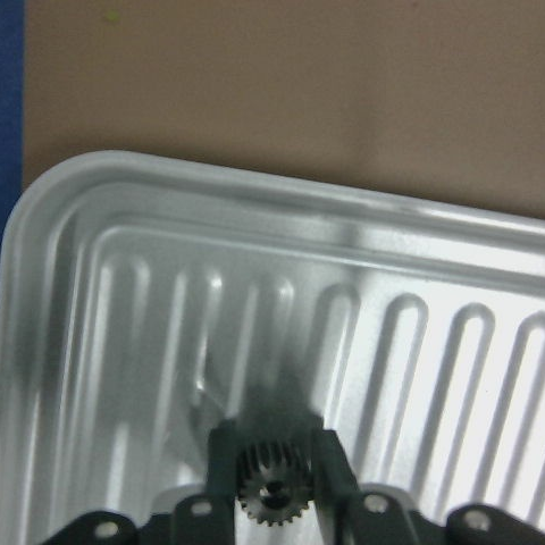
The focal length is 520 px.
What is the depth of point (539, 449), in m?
0.161
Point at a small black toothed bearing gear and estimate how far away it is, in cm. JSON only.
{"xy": [275, 491], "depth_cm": 14.7}
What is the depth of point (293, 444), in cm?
15.3
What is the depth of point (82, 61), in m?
0.135
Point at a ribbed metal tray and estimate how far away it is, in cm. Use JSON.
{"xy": [169, 286], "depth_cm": 14.5}
